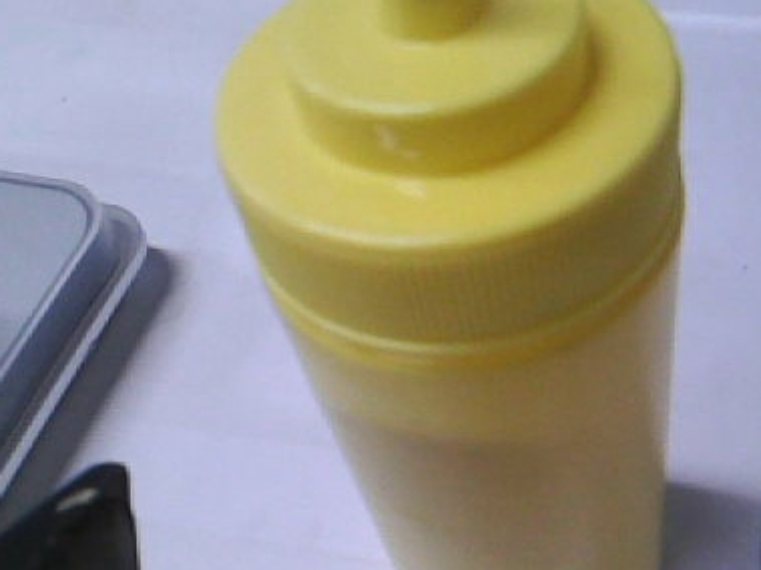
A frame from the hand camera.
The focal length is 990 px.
1. what correction lines the end effector up with the bottle at (450, 123)? horizontal and vertical
(in cm) Roughly is fine. Answer in JSON. Use signs: + is right and down.
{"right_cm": 0, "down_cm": -5}
